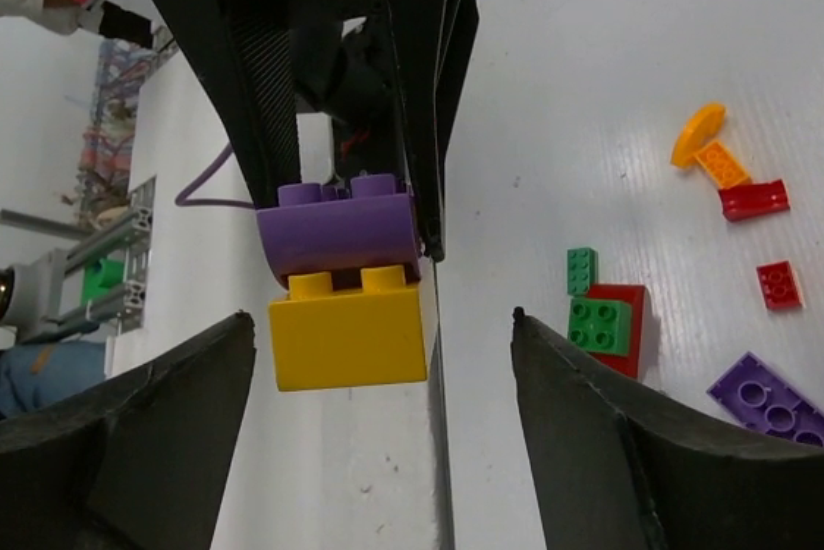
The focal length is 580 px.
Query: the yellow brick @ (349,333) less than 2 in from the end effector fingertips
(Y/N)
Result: Y
